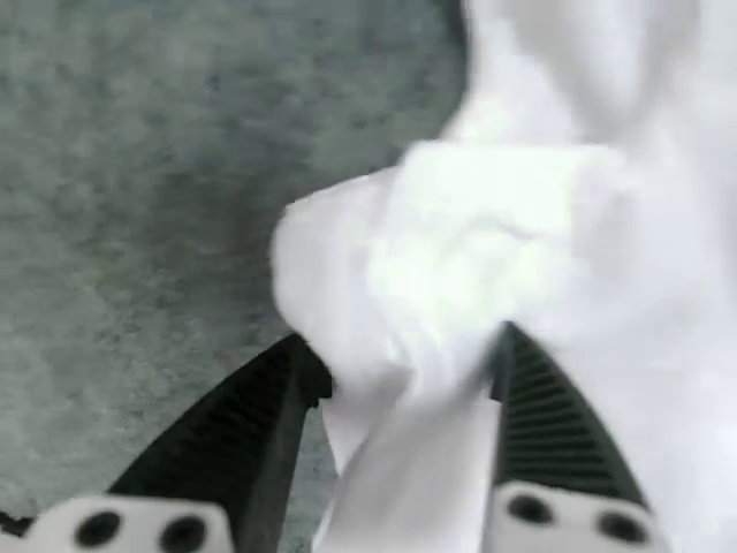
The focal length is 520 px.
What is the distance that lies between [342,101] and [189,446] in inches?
2.52

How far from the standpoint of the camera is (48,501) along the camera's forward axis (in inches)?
6.86

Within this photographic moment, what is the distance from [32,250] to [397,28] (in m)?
0.088

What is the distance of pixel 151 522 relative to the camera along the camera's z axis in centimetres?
7.3

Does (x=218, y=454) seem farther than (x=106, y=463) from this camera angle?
No

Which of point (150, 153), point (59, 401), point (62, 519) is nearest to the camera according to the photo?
point (62, 519)

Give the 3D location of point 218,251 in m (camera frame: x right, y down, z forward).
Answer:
(-0.029, -0.003, 0.105)

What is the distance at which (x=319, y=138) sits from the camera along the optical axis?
0.089 m

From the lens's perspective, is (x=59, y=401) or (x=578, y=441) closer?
(x=578, y=441)

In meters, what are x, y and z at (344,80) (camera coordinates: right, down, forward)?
(-0.003, -0.030, 0.083)

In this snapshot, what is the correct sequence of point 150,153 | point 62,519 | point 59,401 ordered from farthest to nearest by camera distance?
1. point 59,401
2. point 150,153
3. point 62,519

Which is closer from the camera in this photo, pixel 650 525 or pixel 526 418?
pixel 650 525

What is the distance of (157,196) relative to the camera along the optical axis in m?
0.099

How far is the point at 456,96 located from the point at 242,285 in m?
0.057

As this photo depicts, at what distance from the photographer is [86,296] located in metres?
0.117

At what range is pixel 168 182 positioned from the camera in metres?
0.097

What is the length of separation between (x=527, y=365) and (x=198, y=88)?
0.271 feet

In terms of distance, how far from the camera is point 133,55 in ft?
0.276

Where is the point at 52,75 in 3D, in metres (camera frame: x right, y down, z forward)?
(-0.052, -0.032, 0.088)

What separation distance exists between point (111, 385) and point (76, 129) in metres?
0.070

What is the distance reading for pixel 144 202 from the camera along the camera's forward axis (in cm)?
10.0

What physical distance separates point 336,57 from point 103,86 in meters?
0.040

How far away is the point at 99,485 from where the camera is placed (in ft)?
0.539
